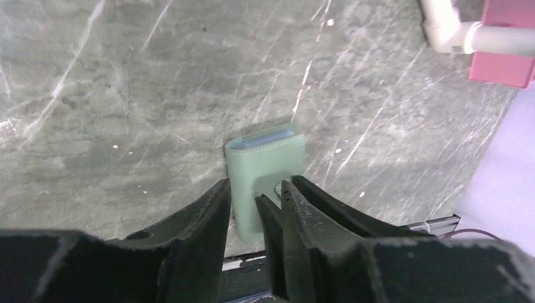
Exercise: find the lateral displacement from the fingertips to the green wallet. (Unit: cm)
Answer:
0.4 cm right
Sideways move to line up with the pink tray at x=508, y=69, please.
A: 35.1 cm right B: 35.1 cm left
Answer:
A
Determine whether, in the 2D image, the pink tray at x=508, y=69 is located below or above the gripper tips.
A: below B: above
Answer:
B
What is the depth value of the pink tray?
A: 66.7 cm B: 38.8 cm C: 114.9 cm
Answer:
B
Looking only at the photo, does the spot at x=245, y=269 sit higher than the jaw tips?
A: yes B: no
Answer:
B
